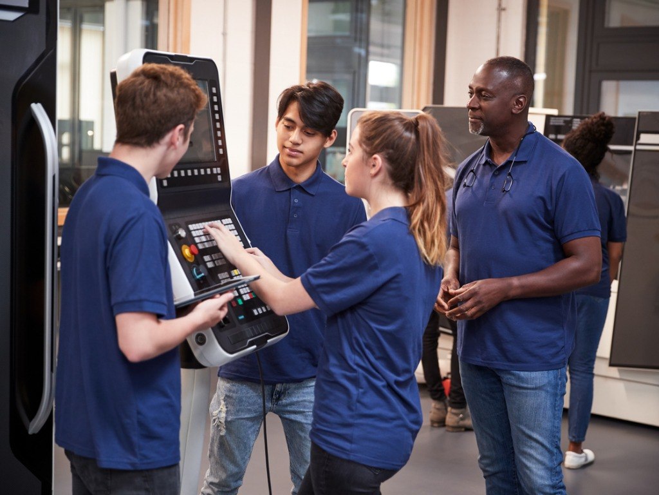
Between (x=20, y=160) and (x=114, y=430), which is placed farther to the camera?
(x=20, y=160)

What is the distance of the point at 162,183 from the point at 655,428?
347 centimetres

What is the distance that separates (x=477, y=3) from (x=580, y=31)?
0.86 m

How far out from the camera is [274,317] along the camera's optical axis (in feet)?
5.66

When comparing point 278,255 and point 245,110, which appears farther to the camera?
point 245,110

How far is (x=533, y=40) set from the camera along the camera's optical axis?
6148 millimetres

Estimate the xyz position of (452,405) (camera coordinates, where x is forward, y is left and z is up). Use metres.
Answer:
(3.99, -0.65, -0.83)

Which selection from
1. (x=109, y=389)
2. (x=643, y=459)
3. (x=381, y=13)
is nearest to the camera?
(x=109, y=389)

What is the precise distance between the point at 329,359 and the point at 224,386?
0.53m

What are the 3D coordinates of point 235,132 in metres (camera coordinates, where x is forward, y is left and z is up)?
(5.13, 0.63, 0.78)

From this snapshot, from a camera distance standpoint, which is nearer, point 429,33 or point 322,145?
point 322,145

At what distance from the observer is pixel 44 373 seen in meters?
1.70

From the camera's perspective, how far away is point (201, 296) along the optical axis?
1.38 metres

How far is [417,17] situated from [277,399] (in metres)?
5.02

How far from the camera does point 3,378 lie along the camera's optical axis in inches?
68.9

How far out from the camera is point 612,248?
138 inches

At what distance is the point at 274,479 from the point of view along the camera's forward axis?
126 inches

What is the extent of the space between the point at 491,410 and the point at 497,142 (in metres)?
0.74

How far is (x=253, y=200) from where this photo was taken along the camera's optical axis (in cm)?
204

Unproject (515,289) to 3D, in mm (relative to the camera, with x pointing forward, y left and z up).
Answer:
(1952, -479, -107)

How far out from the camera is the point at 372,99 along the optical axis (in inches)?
248

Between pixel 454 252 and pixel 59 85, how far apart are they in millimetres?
2810

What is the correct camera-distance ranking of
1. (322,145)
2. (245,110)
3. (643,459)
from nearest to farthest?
1. (322,145)
2. (643,459)
3. (245,110)
